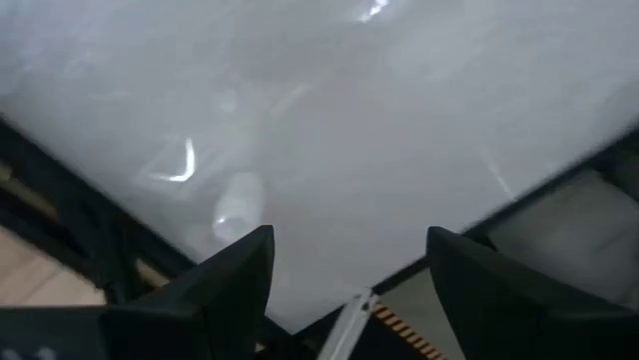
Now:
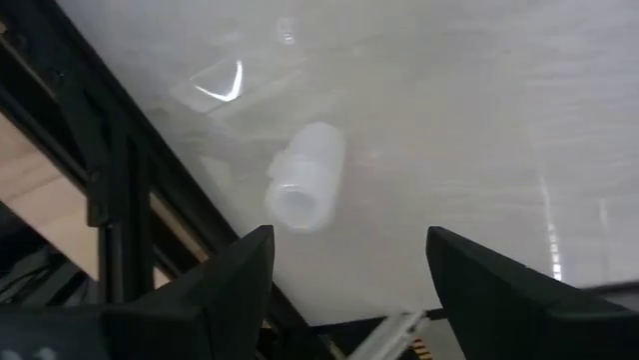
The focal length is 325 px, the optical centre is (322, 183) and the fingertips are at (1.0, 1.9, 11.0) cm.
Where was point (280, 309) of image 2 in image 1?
[263, 328]
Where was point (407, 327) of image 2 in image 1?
[361, 306]
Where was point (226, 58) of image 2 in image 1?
[174, 141]
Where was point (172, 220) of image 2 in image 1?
[156, 277]
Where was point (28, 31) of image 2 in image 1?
[27, 173]
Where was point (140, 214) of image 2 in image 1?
[131, 273]
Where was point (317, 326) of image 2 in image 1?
[296, 333]
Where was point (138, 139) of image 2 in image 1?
[120, 223]
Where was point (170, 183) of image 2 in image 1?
[149, 248]
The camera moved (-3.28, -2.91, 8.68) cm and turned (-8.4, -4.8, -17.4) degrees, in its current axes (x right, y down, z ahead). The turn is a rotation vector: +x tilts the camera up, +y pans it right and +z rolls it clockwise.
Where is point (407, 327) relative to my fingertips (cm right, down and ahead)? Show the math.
In image 1: (361, 306)
Lens distortion: small
With the camera's turn undone = (361, 306) rotated by (8.4, 4.8, 17.4) degrees = (356, 265)
Disparity in y = 265 - 327 = -62 px
Pixels from centre = 265 - 183 = 82 px
Depth = (focal length · move down - pixels from centre · move ahead) / disparity = (325 · (-2.91) - 82 · 8.68) / (-62) = (-945.75 - 711.76) / (-62) = -1657.51 / (-62) = 26.7 cm
Right of the camera ≈ 7.1 cm
Down from the camera ≈ 12.0 cm
From the fingertips = (right, down, depth) - fingertips = (7.1, 12.0, 26.7) - (1.0, 1.9, 11.0) = (6.1, 10.1, 15.7) cm
Between the fingers? no
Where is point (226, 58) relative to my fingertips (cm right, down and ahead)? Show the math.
In image 1: (174, 141)
Lens distortion: small
With the camera's turn undone = (174, 141) rotated by (8.4, 4.8, 17.4) degrees = (227, 55)
Disparity in y = 55 - 58 = -3 px, too small to triangulate
Depth ≈ 19.1 cm
Right of the camera = (x - centre x) · depth / focal length = (226 - 322) · 19.1 / 325 = -5.6 cm
Down from the camera = (y - centre y) · depth / focal length = (58 - 183) · 19.1 / 325 = -7.3 cm
From the fingertips = (right, down, depth) - fingertips = (-5.6, -7.3, 19.1) - (1.0, 1.9, 11.0) = (-6.6, -9.2, 8.1) cm
Between the fingers? no
